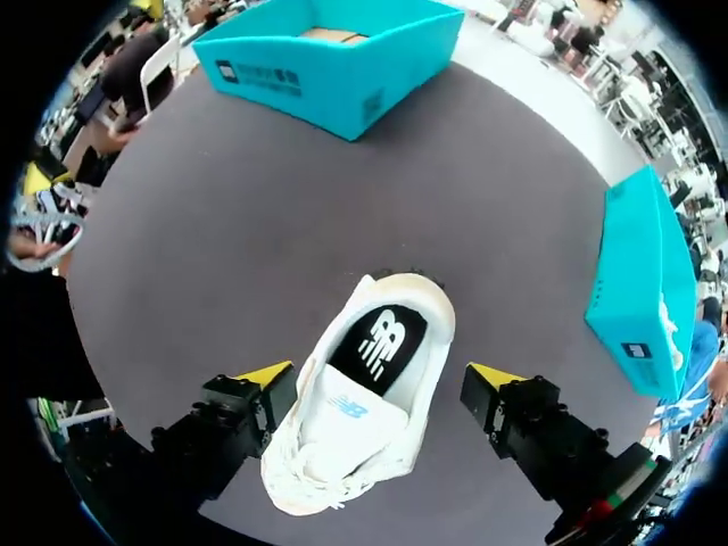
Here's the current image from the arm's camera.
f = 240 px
**The black insole at (381, 347) is how far from the spot at pixel (248, 269)? (in inches)**
6.7

**Checking: how far is the spot at pixel (280, 410) from my camera right now? (in inches)**
3.4

**Let me know whether the black insole at (381, 347) is farther from the camera than 3.7 inches. (Y/N)**
Y

